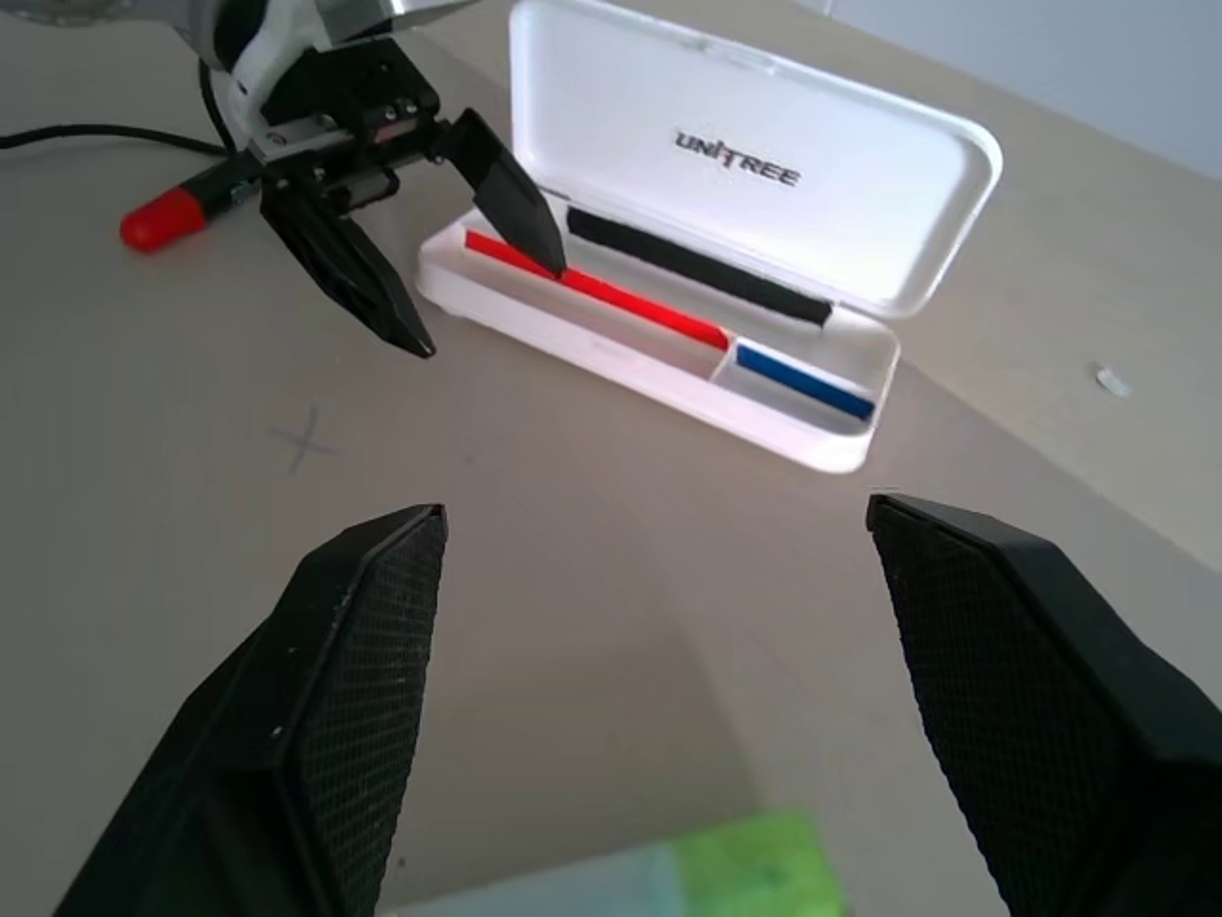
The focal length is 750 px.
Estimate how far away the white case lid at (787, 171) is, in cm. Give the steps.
Physical size ≈ 16.8 cm
Edge pixels: (512, 75), (965, 233)
Size in the image = √((965 - 512)² + (233 - 75)²) = 480 px
Distance from the camera = focal length × physical size / size in the image = 750 × 16.8 / 480 = 26.2 cm
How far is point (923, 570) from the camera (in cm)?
8.8
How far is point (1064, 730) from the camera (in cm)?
6.2
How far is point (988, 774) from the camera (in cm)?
7.2
